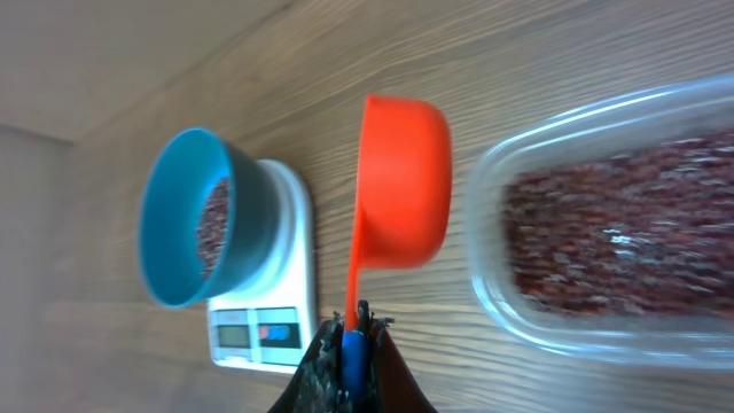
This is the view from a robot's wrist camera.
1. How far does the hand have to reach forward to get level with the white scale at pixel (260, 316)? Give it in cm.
22.5
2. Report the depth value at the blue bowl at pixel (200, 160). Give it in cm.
39.6
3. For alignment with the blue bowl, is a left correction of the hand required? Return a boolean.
True
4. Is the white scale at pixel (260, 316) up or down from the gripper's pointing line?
down
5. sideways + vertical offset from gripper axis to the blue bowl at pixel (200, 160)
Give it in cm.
left: 17.7 and down: 4.9
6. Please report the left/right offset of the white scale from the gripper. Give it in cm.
left: 10.7
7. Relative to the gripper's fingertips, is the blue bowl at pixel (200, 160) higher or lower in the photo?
Higher
